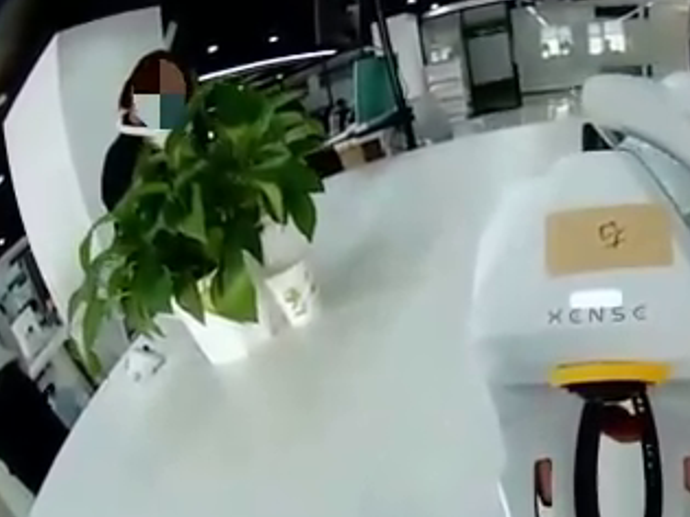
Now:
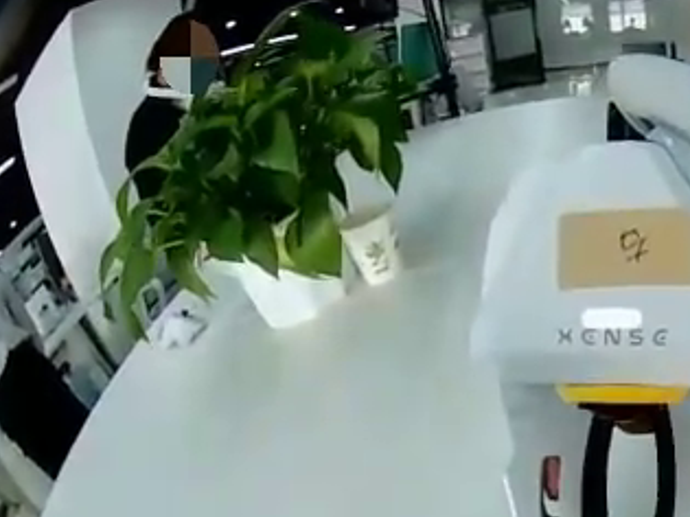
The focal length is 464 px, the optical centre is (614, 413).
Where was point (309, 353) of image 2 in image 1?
[238, 389]
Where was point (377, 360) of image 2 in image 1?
[284, 396]
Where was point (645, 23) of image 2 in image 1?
[622, 44]
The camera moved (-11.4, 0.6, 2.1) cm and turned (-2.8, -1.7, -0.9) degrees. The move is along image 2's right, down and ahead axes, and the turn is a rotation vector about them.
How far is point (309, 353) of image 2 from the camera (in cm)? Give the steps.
In image 1: (238, 389)
Lens distortion: too large to triangulate
Depth ≈ 39.6 cm
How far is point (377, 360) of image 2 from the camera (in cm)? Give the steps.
In image 1: (284, 396)
Lens distortion: too large to triangulate
Depth ≈ 37.3 cm
